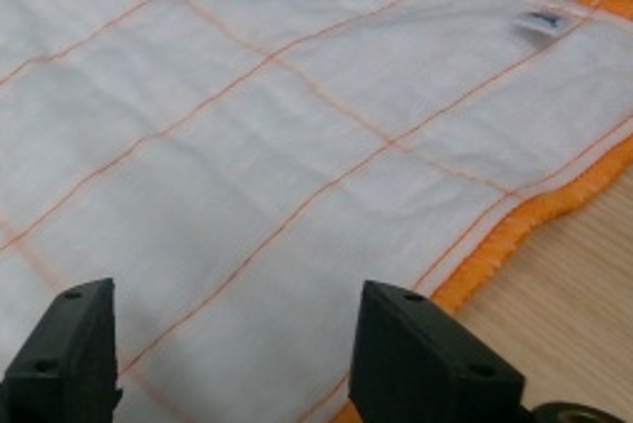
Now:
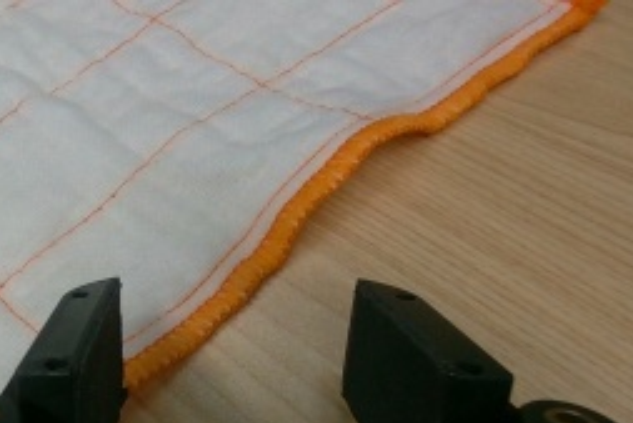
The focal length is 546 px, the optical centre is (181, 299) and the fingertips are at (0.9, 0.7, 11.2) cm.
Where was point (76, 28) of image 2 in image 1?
[185, 58]
